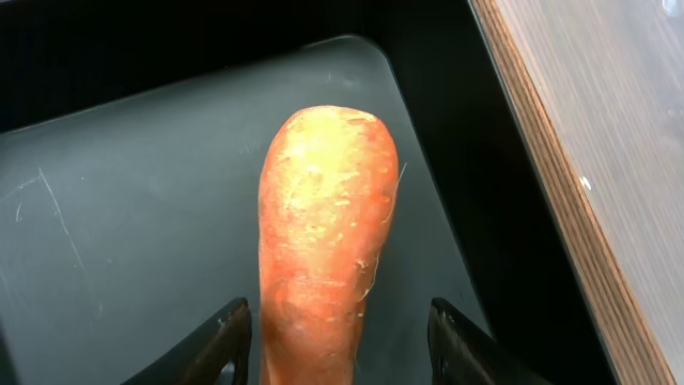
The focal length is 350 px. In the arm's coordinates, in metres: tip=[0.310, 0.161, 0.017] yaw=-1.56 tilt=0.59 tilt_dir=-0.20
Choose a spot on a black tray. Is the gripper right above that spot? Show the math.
Black tray: at (128, 214)
Spot straight below the gripper: (339, 316)
Offset right in the picture ≈ -0.069 m
Offset up in the picture ≈ 0.029 m
Picture right, in the arm's axes = (cos(yaw), sin(yaw)) = (cos(-1.56), sin(-1.56)) = (0.011, -1.000)
Picture up, in the arm's axes = (-sin(yaw), cos(yaw)) = (1.000, 0.011)
Move = offset right × picture right + offset up × picture up = -0.069 × (0.011, -1.000) + 0.029 × (1.000, 0.011) = (0.028, 0.069) m
New position = tip + move = (0.310, 0.161) + (0.028, 0.069) = (0.338, 0.230) m
Length of the move = √(0.028² + 0.069²) = 0.074 m
Lined up (within 0.02 m)? 0.074 ≥ 0.02, so no
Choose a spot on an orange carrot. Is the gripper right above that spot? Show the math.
Orange carrot: at (325, 235)
Spot straight below the gripper: (339, 316)
Offset right in the picture ≈ -0.006 m
Offset up in the picture ≈ 0.022 m
Picture right, in the arm's axes = (cos(yaw), sin(yaw)) = (cos(-1.56), sin(-1.56)) = (0.011, -1.000)
Picture up, in the arm's axes = (-sin(yaw), cos(yaw)) = (1.000, 0.011)
Move = offset right × picture right + offset up × picture up = -0.006 × (0.011, -1.000) + 0.022 × (1.000, 0.011) = (0.022, 0.006) m
New position = tip + move = (0.310, 0.161) + (0.022, 0.006) = (0.332, 0.167) m
Length of the move = √(0.022² + 0.006²) = 0.023 m
Lined up (within 0.02 m)? 0.023 ≥ 0.02, so no
